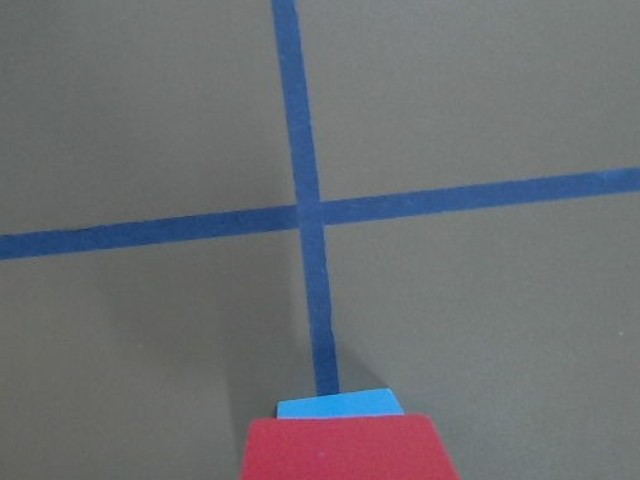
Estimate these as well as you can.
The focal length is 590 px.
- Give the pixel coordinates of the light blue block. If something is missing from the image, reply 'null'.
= (338, 404)
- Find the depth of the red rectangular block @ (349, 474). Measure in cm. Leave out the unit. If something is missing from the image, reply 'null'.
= 14.2
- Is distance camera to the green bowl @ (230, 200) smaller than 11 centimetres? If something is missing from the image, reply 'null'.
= null
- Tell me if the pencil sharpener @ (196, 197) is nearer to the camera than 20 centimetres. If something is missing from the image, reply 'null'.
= null
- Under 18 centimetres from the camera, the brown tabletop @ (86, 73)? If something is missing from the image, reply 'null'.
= no
